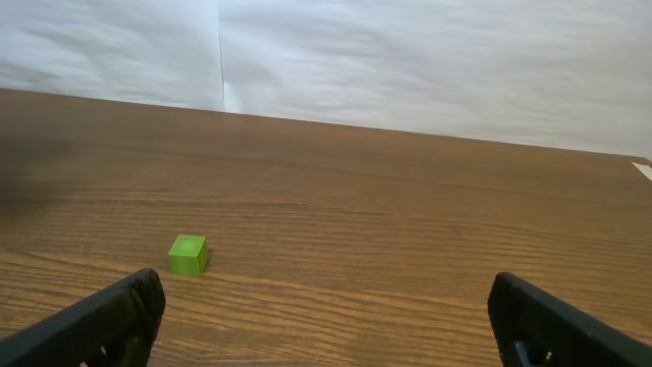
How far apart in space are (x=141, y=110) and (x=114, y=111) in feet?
0.141

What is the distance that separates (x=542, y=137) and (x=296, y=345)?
1.962 ft

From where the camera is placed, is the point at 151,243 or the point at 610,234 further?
the point at 610,234

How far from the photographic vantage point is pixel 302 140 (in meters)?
0.563

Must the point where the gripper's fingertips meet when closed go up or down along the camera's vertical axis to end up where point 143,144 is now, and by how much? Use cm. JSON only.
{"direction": "up", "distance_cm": 9.6}

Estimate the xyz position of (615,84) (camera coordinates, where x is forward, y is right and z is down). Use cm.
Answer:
(55.3, 48.7, -17.2)

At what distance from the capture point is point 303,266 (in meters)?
0.331

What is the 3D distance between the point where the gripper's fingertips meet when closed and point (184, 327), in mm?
215

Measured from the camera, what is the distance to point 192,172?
1.494ft

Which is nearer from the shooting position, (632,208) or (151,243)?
(151,243)

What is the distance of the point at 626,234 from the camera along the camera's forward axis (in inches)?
16.51

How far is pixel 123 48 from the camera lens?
0.586 m

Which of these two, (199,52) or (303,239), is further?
(199,52)

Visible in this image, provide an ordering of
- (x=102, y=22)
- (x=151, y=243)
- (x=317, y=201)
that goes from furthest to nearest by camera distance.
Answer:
(x=102, y=22) > (x=317, y=201) > (x=151, y=243)

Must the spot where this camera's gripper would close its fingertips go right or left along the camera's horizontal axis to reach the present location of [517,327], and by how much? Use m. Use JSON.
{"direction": "right", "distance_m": 0.049}

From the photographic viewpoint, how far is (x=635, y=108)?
574 mm

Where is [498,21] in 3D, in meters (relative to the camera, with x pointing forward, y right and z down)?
(0.515, 0.271, -0.257)

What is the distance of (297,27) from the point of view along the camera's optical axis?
1.782 feet

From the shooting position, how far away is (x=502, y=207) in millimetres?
449

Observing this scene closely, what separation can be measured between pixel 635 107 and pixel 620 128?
1.59 inches

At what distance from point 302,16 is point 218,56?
0.163 meters

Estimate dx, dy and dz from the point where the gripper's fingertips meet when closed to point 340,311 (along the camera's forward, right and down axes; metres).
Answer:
(0.190, 0.014, 0.078)

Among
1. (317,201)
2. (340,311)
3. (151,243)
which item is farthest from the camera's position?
(317,201)

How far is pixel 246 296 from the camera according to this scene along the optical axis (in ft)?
0.966

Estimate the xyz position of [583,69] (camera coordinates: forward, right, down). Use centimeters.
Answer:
(54.4, 42.6, -19.3)

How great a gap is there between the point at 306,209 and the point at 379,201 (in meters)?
0.098

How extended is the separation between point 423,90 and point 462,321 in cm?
41.6
